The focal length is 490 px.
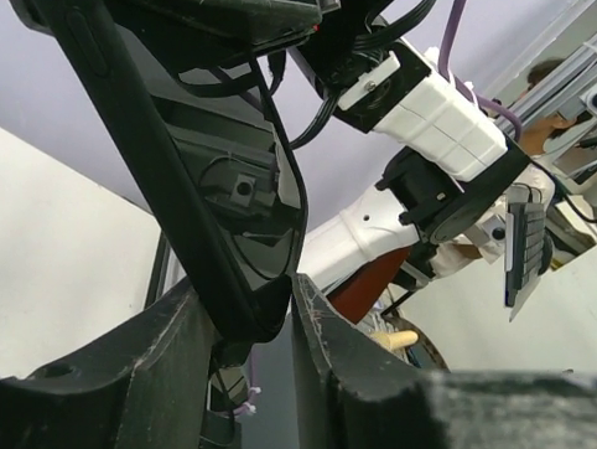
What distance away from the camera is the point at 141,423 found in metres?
0.065

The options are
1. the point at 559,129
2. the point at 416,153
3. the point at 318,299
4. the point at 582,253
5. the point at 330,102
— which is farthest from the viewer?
the point at 582,253

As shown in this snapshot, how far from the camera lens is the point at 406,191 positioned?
1.616ft

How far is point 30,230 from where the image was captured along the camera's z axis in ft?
1.867

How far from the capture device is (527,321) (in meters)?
2.481

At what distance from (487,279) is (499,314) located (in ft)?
0.766

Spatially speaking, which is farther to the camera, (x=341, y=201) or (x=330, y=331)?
(x=341, y=201)

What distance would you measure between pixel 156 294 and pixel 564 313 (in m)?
2.264

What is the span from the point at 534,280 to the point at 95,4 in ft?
2.832

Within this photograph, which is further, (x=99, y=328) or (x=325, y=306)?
(x=99, y=328)

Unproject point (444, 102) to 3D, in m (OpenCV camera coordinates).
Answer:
(0.102, -0.086, 0.348)

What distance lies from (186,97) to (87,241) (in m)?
0.574

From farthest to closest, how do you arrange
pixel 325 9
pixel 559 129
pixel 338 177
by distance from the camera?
pixel 338 177 > pixel 559 129 > pixel 325 9

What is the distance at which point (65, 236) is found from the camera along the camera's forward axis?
0.603 metres

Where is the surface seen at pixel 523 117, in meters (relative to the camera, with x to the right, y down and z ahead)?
(0.330, -0.158, 0.735)

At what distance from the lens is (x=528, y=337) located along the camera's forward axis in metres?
2.433

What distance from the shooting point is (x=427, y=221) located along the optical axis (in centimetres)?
48.4

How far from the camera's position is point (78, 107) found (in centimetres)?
69.1

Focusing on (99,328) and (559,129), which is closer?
(99,328)

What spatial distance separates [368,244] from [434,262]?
45.94 inches

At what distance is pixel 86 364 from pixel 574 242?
2.804 m

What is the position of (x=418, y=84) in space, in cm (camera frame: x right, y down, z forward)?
(7.5, -8.8, 31.4)

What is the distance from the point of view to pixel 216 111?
0.122 m
